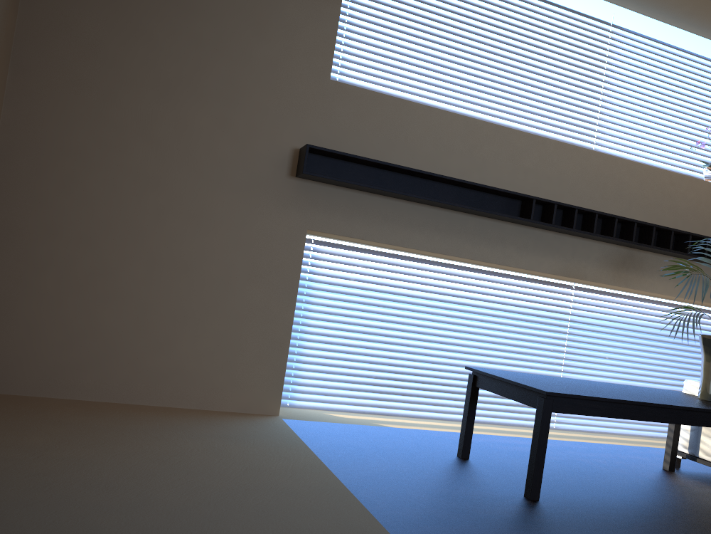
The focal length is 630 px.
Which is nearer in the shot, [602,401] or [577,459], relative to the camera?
[602,401]

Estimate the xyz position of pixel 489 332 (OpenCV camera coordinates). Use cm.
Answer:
(121, 59, 566)

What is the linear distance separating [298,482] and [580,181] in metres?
3.76

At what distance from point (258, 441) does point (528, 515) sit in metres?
1.62

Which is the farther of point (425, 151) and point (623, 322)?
point (623, 322)

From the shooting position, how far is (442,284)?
18.0 ft

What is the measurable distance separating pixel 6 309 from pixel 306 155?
7.27 ft

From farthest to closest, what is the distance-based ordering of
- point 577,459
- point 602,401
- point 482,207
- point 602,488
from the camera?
point 482,207 → point 577,459 → point 602,488 → point 602,401

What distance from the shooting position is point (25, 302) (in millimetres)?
4090

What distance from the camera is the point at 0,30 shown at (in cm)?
371

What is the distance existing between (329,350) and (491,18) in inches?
127

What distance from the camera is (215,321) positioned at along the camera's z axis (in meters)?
4.49

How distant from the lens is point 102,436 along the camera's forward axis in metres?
3.42

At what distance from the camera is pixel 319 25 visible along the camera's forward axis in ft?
15.5

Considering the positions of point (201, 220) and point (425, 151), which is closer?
point (201, 220)

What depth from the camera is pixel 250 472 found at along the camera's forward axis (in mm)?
3175

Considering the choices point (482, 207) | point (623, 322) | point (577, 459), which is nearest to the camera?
point (577, 459)

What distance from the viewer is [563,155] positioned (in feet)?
17.9

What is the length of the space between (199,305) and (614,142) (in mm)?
4196

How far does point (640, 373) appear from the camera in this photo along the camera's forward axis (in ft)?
20.4

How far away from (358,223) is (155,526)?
2926 mm

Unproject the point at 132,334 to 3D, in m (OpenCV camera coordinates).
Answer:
(-1.53, 0.47, 4.31)

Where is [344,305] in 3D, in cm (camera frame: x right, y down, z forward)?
(-9, 31, 519)
